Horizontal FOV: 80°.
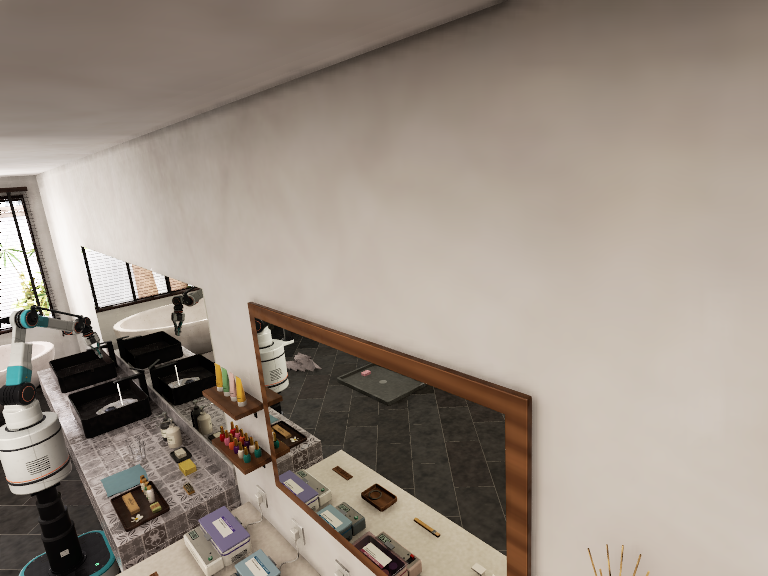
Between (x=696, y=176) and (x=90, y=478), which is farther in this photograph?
(x=90, y=478)

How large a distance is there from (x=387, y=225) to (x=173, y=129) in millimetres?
1372

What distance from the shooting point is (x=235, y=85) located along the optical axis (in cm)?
128.2

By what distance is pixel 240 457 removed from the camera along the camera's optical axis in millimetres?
1978

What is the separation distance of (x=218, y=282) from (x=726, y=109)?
1829mm

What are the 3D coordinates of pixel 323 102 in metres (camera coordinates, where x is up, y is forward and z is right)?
(0.478, 1.189, -0.156)

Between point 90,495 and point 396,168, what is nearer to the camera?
point 396,168

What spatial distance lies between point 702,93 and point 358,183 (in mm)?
733

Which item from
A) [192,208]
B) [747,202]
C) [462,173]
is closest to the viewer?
[747,202]

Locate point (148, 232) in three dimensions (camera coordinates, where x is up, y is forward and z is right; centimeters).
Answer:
(31.3, 260.3, -133.0)

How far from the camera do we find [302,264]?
1.444 metres

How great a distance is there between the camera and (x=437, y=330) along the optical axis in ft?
3.495

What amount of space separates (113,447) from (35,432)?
47.8cm

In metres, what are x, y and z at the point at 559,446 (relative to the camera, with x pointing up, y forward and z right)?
(-0.306, 0.889, 0.338)

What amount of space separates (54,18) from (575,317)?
955 mm

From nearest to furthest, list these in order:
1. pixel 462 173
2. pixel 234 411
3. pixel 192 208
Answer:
pixel 462 173
pixel 234 411
pixel 192 208

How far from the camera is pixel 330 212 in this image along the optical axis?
127.3cm

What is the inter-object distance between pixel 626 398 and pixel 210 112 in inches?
63.47

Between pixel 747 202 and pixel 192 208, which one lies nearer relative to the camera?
pixel 747 202

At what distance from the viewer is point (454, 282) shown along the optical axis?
994 millimetres

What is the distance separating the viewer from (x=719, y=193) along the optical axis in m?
0.614

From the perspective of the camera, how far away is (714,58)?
1.924ft

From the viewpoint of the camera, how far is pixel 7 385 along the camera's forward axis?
2.502 m
